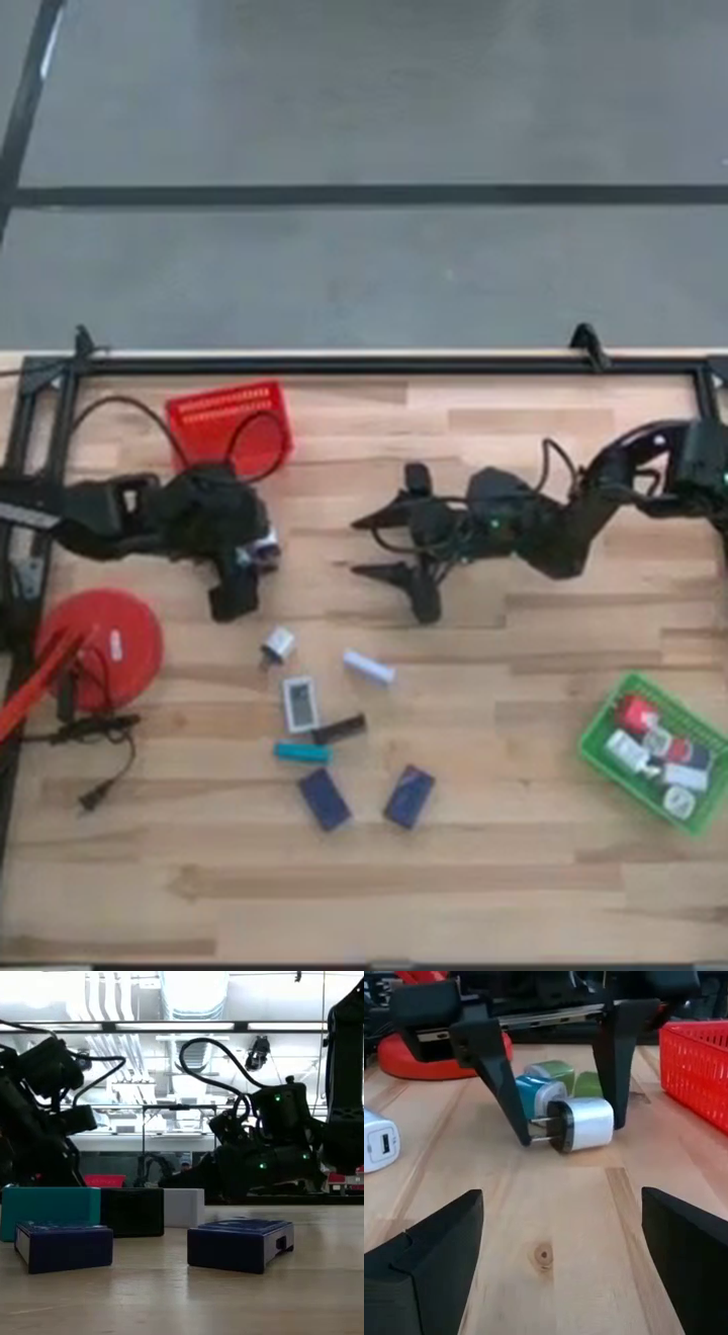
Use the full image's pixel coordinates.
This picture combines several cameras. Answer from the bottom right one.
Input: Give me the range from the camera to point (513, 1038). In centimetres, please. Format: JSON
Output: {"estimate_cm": 43.9}
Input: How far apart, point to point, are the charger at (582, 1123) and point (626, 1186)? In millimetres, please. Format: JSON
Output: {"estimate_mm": 45}
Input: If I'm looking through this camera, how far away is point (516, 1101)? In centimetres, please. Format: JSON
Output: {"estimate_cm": 19.6}
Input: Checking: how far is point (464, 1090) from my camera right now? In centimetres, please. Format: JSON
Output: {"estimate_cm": 29.9}
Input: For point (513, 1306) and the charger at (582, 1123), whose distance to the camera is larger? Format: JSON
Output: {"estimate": "charger at (582, 1123)"}
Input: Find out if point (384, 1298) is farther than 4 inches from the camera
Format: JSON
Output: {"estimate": false}
